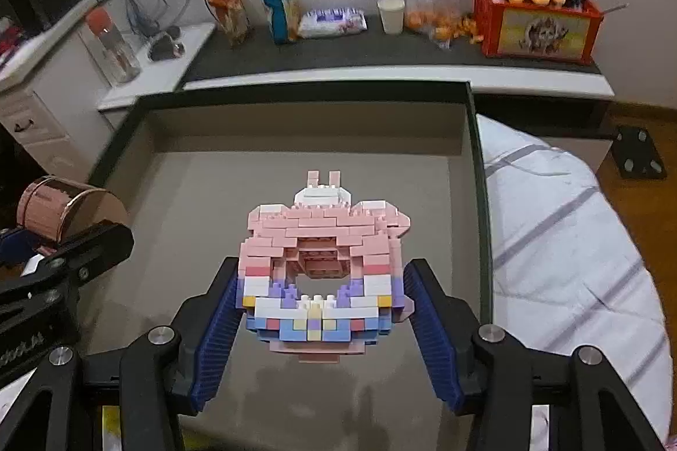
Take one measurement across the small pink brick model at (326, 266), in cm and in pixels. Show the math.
Actual size: about 5.0 cm
Edge pixels: (239, 264), (402, 268)
Size in pixels = sqrt((402 - 239)^2 + (268 - 264)^2) = 163 px
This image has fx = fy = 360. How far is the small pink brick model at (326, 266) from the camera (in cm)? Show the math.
Depth = focal length * actual size / size in pixels = 360 * 5.0 / 163 = 11.0 cm
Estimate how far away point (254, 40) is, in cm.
103.0
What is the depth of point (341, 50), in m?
0.920
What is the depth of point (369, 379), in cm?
17.7
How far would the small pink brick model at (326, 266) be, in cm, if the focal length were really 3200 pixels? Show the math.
Depth = focal length * actual size / size in pixels = 3200 * 5.0 / 163 = 98.2 cm
